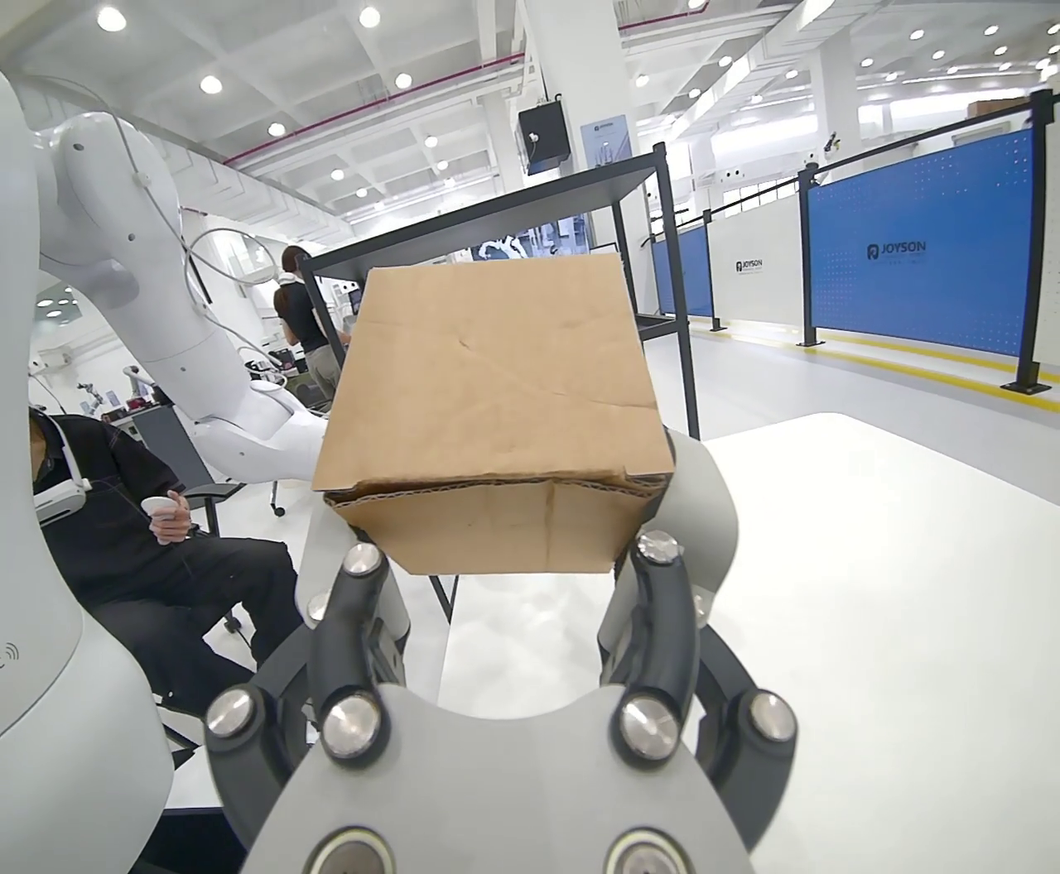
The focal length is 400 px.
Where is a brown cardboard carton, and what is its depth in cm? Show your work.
Position in the image: (494, 429)
Edge pixels: (330, 417), (657, 412)
Apparent size = sqrt((657 - 330)^2 + (417 - 412)^2) = 327 px
True size ≈ 7.9 cm
Distance from the camera = focal length * true size / apparent size = 400 * 7.9 / 327 = 9.7 cm
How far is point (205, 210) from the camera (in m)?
5.39
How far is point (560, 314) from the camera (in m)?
0.11
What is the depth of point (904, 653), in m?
0.26
